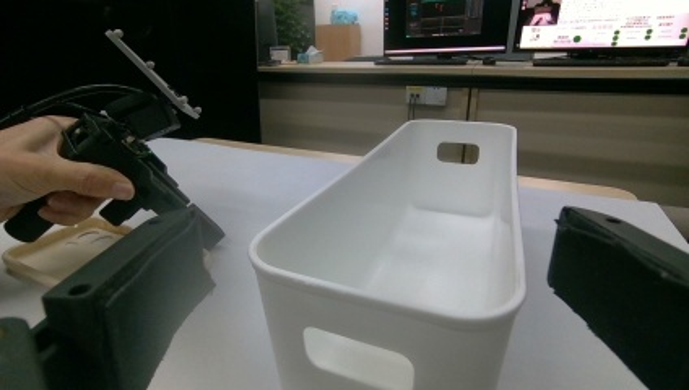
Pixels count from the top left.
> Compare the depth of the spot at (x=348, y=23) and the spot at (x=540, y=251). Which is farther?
the spot at (x=348, y=23)
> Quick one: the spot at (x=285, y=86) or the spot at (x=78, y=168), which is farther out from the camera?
the spot at (x=285, y=86)
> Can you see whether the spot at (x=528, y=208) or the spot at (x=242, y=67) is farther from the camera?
the spot at (x=242, y=67)
